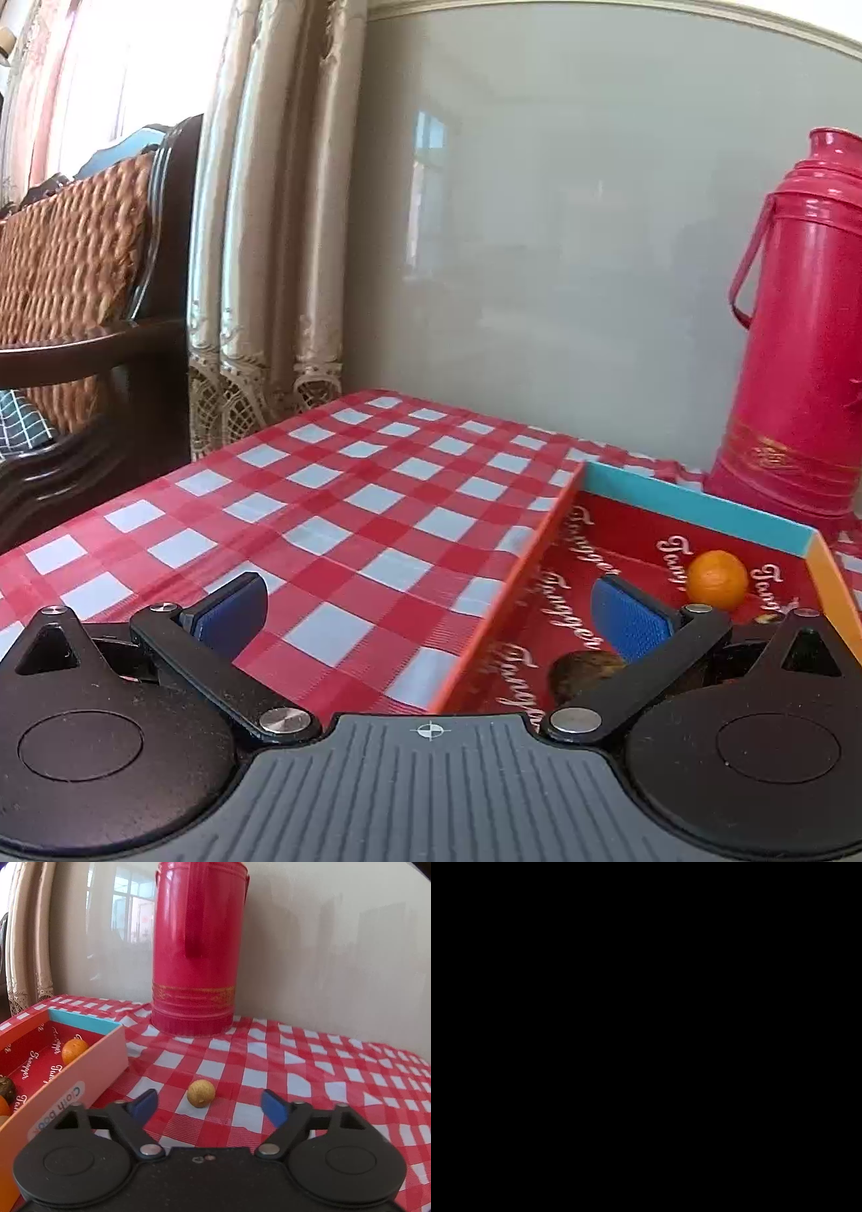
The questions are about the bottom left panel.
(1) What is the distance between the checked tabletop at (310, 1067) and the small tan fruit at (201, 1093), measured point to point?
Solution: 16.3 cm.
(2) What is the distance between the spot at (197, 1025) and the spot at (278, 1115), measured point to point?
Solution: 22.1 cm.
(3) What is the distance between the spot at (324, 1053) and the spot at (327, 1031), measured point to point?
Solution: 12.7 cm.
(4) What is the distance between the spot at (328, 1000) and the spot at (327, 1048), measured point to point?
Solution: 12.4 cm.
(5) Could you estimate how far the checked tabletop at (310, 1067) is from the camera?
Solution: 25.3 cm.
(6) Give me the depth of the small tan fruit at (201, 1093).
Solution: 18.2 cm.
